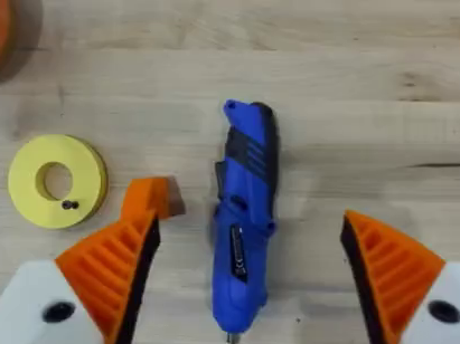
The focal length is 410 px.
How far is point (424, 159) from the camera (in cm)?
37.7
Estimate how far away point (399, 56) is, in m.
0.38
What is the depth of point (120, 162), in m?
0.39
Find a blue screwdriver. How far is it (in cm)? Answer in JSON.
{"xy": [246, 171], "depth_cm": 34.8}
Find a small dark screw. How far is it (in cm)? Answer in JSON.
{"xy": [69, 204], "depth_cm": 36.8}
